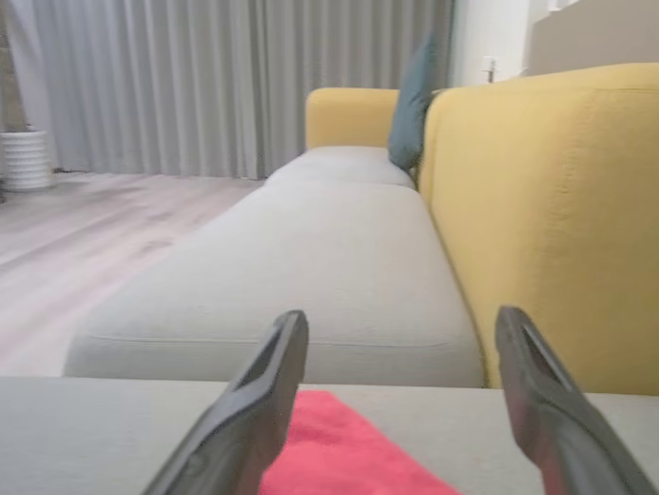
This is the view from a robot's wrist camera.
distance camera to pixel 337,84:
3.6 m.
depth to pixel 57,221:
2.5 m.
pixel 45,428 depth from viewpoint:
0.4 m.
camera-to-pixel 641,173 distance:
0.4 m.
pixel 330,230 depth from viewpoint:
1.0 m.
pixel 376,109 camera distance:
2.8 m.
